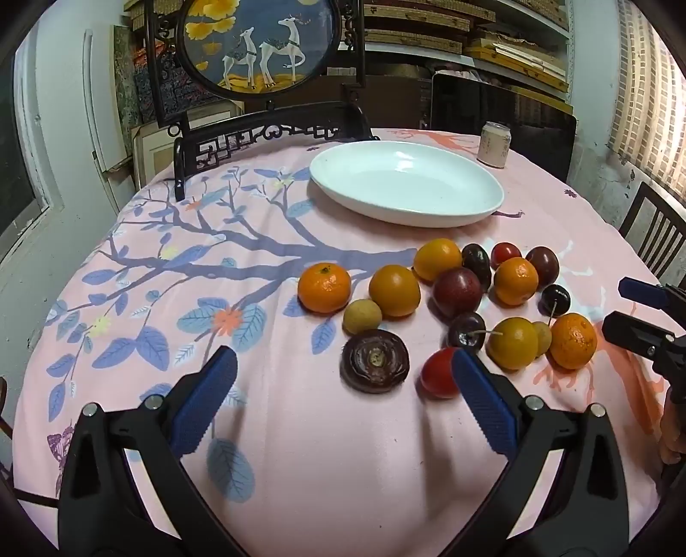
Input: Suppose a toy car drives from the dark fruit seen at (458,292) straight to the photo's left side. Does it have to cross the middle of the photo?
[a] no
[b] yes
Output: b
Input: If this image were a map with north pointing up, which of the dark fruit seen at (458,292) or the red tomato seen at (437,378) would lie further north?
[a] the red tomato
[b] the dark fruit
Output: b
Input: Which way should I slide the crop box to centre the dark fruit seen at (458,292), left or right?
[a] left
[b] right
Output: b
